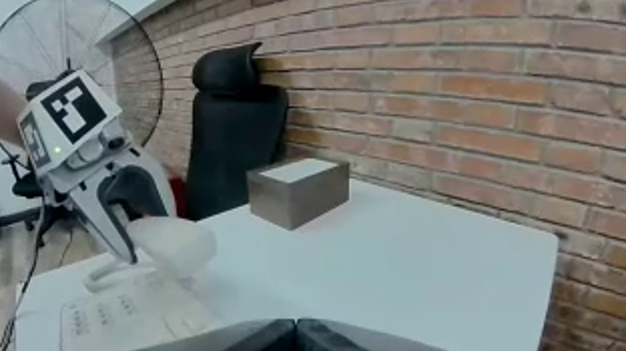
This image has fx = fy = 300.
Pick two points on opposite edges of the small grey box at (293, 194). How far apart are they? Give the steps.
Physical size ≈ 22.3 cm
Endpoints: (252, 205), (347, 180)
Apparent size = sqrt((347 - 252)^2 + (205 - 180)^2) = 98 px
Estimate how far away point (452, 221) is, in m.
0.600
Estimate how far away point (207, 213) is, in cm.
114.1
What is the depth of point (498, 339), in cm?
30.0
